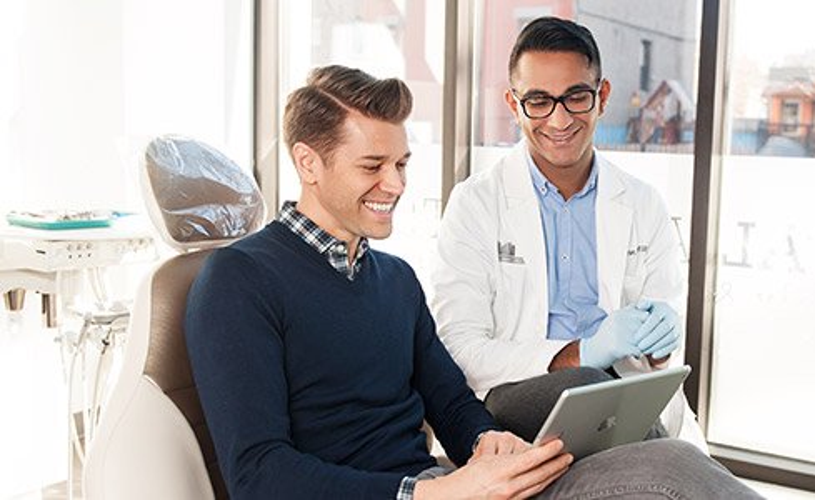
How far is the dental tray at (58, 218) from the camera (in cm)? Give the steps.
Edges: (6, 217), (124, 215)
Physical span ≈ 30.0 cm
Span in pixels = √((124 − 6)² + (217 − 215)²) = 118 px
Focal length ≈ 1050 px
Distance from the camera = focal length × physical span ÷ span in pixels = 1050 × 30.0 ÷ 118 = 266.9 cm
